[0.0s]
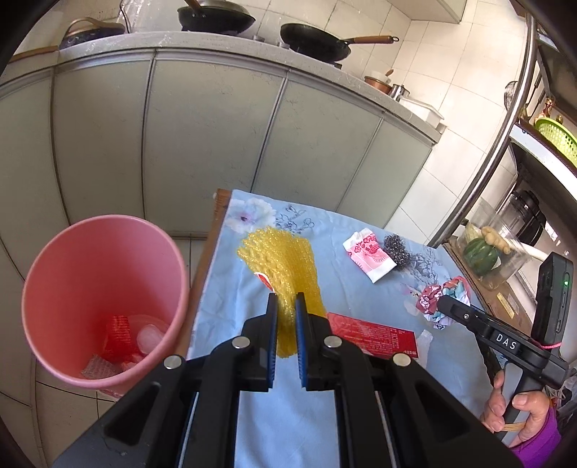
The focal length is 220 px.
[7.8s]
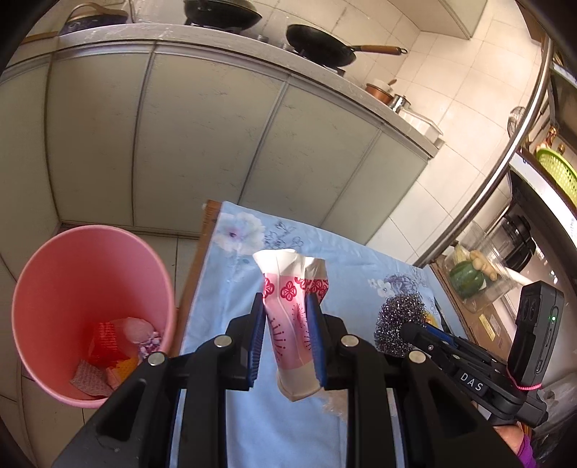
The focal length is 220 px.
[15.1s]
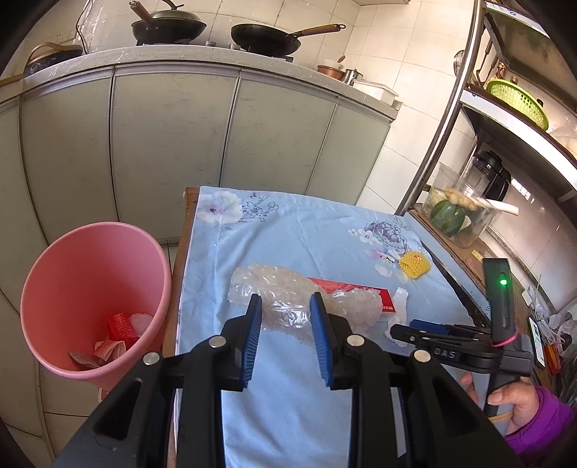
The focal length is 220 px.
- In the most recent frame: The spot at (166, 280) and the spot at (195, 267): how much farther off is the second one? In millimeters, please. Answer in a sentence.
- My estimate is 42 millimeters.
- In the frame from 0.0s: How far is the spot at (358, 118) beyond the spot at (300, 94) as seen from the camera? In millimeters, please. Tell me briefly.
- About 99 millimeters.
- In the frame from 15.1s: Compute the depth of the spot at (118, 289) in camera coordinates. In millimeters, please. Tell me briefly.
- 293 millimeters, roughly.
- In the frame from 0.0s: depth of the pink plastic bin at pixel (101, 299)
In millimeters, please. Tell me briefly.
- Around 263 millimeters.
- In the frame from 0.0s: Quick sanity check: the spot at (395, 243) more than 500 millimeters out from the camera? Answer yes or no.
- No
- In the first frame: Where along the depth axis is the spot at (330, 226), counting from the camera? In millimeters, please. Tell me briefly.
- Close to 380 millimeters.
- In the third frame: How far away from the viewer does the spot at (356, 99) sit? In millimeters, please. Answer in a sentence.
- That's 734 millimeters.
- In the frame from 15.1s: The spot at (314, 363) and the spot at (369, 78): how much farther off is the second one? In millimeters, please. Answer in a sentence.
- The gap is 723 millimeters.
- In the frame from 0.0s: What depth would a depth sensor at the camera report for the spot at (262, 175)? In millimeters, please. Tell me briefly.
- Roughly 750 millimeters from the viewpoint.
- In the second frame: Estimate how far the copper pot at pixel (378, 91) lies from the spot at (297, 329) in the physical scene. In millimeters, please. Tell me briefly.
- Estimated: 1307 millimeters.
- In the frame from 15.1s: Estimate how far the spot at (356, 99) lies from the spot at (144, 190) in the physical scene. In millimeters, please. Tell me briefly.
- Just about 873 millimeters.
